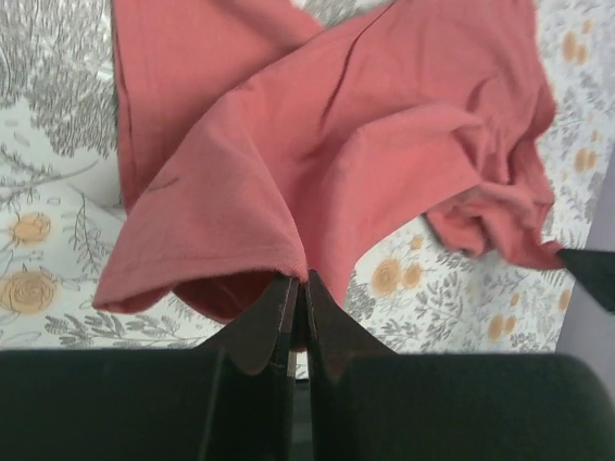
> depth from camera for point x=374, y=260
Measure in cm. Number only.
43.0
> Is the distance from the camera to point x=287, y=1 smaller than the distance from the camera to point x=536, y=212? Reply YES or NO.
YES.
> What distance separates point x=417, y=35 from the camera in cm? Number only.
40.1
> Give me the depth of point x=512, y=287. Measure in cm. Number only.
61.5
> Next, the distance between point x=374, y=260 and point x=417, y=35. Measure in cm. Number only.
22.0
